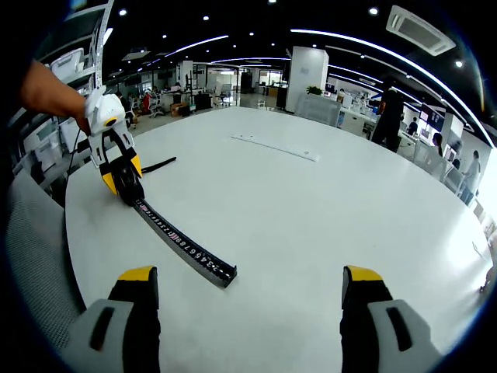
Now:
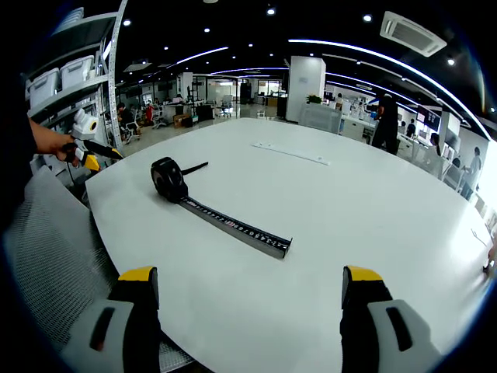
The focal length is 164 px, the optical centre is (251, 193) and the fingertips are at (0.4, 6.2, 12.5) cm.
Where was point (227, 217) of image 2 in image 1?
[173, 227]
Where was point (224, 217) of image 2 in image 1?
[170, 227]
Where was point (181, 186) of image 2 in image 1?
[136, 187]
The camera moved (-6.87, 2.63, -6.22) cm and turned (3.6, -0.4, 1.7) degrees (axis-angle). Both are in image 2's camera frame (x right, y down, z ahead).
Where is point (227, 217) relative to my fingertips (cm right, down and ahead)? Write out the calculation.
In image 1: (173, 227)
Lens distortion: too large to triangulate
Depth by eye ≈ 27.8 cm
Right of the camera = (x - centre x) * depth / focal length = (227 - 251) * 27.8 / 164 = -4.1 cm
Down from the camera = (y - centre y) * depth / focal length = (217 - 193) * 27.8 / 164 = 4.1 cm
From the fingertips = (right, down, depth) - fingertips = (-4.1, 4.1, 27.8) - (0.4, 6.2, 12.5) = (-4.5, -2.1, 15.3) cm
Between the fingers? no
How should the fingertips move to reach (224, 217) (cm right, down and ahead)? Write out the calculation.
In image 1: (170, 227)
Lens distortion: too large to triangulate
Depth by eye ≈ 27.8 cm
Right of the camera ≈ -4.5 cm
Down from the camera ≈ 4.2 cm
From the fingertips = (right, down, depth) - fingertips = (-4.5, 4.2, 27.8) - (0.4, 6.2, 12.5) = (-4.9, -2.0, 15.3) cm
Between the fingers? no
